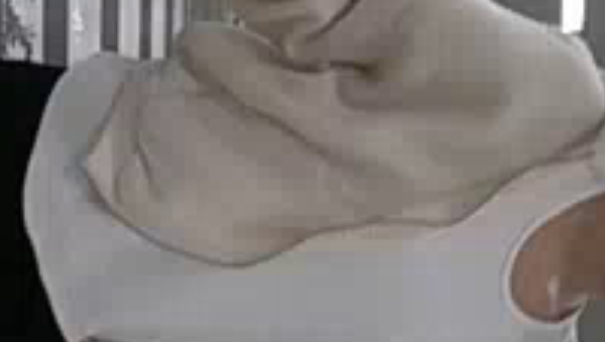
Estimate, in the real 3D scene, the distance from pixel 328,210 to pixel 449,219. Report lengths in m. Use a full sentence.
Answer:
The distance separating pixel 328,210 and pixel 449,219 is roughly 0.112 m.
Find the real distance, not the image one, between pixel 240,307 and pixel 288,116. Report lengths in m. Use a full sentence.
Answer:
As the crow flies, pixel 240,307 to pixel 288,116 is 0.192 m.
Compute the norm of the vector from pixel 515,125 to pixel 307,264. Report lengths in m. Use a full sentence.
Answer:
The segment joining pixel 515,125 and pixel 307,264 has a length of 0.227 m.
From this vantage point, how far off is pixel 449,219? Report lengths in m. Use a full sentence.
Answer:
Seen from the camera, pixel 449,219 lies at a depth of 0.657 m.
Camera distance of pixel 116,146? Report lengths in m. Use a full sentence.
Answer:
Pixel 116,146 is at a depth of 0.647 m.
